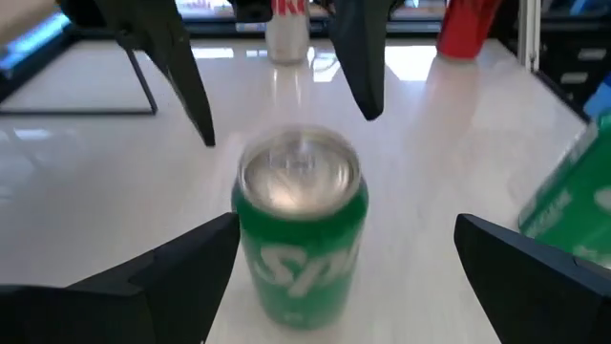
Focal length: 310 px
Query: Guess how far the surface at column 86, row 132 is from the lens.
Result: 344 millimetres
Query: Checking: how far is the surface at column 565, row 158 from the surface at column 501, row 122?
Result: 161 millimetres
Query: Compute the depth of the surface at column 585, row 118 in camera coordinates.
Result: 366 millimetres
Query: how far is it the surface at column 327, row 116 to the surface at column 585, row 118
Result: 308 millimetres
